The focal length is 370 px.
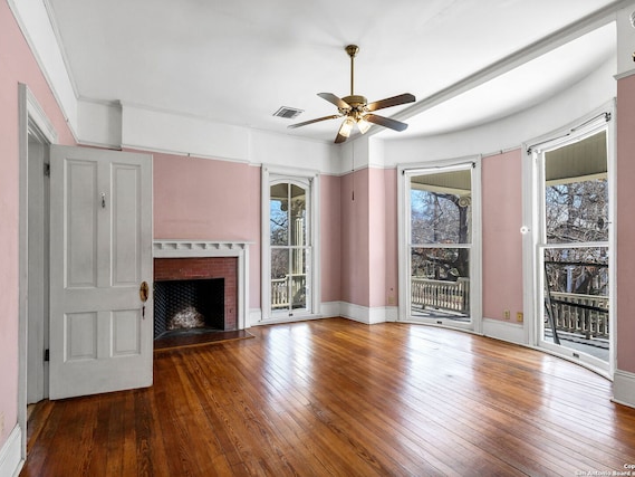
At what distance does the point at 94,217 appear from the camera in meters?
3.14

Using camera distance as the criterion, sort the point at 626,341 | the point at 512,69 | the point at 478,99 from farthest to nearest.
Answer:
the point at 478,99 → the point at 512,69 → the point at 626,341

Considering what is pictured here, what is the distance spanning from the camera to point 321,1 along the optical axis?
285cm

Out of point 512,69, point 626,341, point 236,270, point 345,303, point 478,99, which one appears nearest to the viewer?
point 626,341

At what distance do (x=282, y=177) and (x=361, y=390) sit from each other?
3939 mm

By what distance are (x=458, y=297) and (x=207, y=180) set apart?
413 centimetres

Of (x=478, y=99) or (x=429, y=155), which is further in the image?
(x=429, y=155)

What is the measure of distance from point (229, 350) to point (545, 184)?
170 inches

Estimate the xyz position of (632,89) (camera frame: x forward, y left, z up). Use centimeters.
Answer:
(285, -241, 114)

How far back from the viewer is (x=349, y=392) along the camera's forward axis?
10.4ft

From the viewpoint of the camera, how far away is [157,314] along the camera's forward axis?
5102 millimetres

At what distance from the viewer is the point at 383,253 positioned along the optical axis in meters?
6.10

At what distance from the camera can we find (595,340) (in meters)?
3.92

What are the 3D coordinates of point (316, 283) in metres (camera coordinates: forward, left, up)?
(6.41, 0.02, -0.78)

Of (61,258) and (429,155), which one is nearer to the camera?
(61,258)

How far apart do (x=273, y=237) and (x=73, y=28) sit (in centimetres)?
374

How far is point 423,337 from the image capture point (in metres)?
5.04

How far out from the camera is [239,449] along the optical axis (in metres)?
2.27

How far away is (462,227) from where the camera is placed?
5.55 meters

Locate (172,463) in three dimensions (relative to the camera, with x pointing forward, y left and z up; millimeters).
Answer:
(2136, 842, -1303)

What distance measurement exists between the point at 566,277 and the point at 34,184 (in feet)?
17.5

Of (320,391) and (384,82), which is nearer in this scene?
(320,391)

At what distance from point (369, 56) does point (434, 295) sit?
12.4 feet
